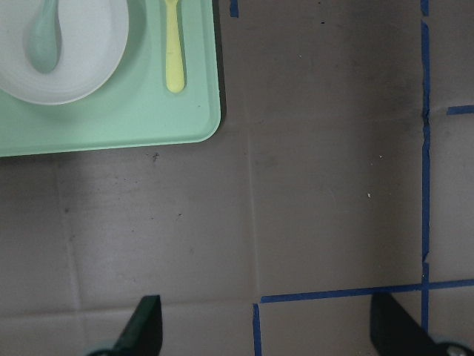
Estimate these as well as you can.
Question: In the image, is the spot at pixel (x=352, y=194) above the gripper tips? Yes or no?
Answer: yes

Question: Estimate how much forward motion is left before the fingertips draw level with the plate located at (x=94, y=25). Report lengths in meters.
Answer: 0.276

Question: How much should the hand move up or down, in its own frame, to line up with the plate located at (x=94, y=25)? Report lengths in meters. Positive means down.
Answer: -0.216

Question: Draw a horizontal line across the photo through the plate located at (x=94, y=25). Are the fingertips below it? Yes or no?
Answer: yes

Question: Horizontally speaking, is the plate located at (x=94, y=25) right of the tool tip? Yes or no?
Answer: no

